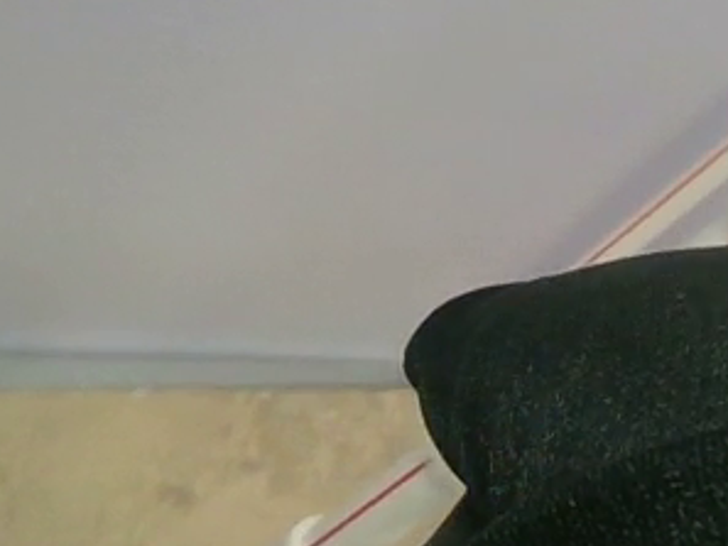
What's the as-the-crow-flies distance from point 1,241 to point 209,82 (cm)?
13.7
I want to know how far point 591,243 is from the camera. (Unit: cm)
78.2
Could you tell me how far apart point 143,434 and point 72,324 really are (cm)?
7.5
